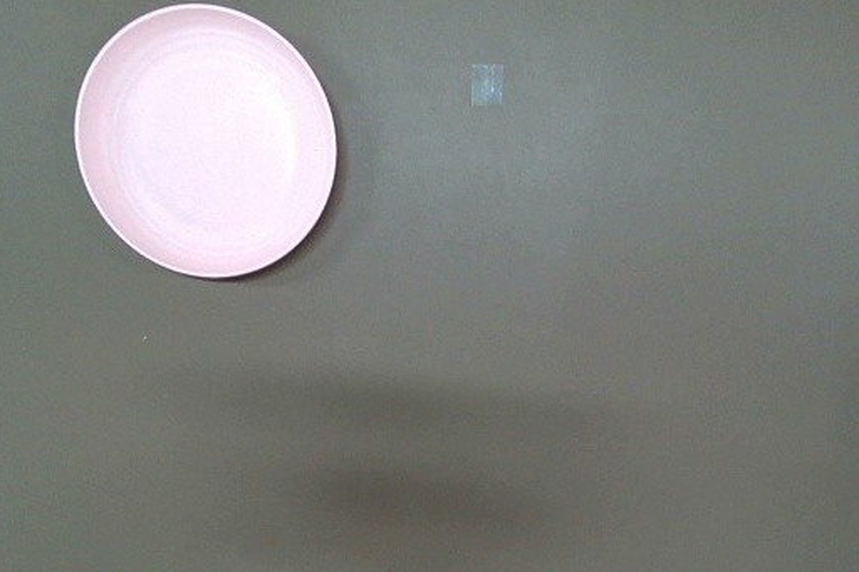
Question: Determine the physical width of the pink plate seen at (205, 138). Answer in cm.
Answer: 20.1

